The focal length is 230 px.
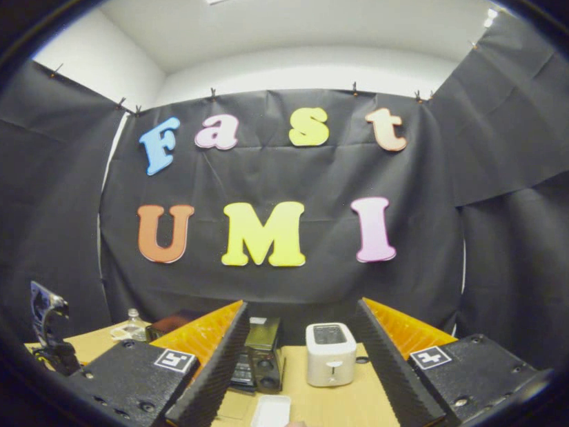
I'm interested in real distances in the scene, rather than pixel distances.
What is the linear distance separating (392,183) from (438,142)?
0.426m

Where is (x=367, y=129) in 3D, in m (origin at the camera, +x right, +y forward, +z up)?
(0.419, 1.002, 0.490)

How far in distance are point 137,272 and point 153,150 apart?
0.740 meters

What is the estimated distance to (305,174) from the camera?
98.9 centimetres

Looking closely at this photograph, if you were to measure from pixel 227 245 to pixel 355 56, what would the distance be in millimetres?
1876

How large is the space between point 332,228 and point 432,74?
1766mm

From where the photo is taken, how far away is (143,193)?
3.210 ft

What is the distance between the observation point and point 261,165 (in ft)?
3.353

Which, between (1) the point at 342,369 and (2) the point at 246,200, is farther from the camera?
(2) the point at 246,200

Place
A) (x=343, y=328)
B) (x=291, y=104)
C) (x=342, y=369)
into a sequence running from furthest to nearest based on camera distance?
(x=291, y=104) → (x=343, y=328) → (x=342, y=369)

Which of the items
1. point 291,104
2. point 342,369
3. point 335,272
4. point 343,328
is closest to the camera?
point 342,369

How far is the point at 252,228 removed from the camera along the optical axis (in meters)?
0.954

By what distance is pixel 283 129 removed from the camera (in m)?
1.059

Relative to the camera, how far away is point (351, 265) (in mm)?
863

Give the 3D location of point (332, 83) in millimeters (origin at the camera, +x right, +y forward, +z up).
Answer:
(295, 1163, 945)

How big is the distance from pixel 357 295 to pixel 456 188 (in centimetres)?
74.1

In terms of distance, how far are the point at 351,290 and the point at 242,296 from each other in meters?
0.458

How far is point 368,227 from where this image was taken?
888mm

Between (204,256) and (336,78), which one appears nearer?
(204,256)

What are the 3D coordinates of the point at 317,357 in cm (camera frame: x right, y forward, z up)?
(8.3, 45.9, -42.6)

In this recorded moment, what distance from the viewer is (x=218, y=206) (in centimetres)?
97.6

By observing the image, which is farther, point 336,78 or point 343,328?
point 336,78

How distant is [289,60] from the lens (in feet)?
4.523
